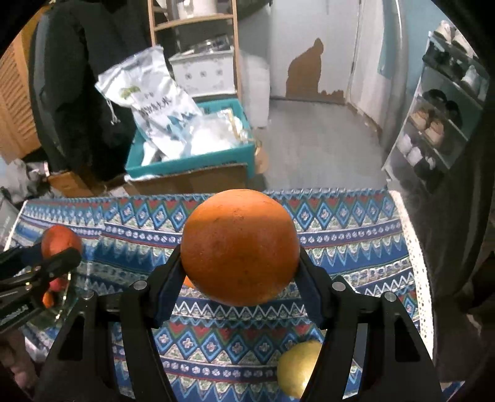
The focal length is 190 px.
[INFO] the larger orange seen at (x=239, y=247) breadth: 2.5 inches
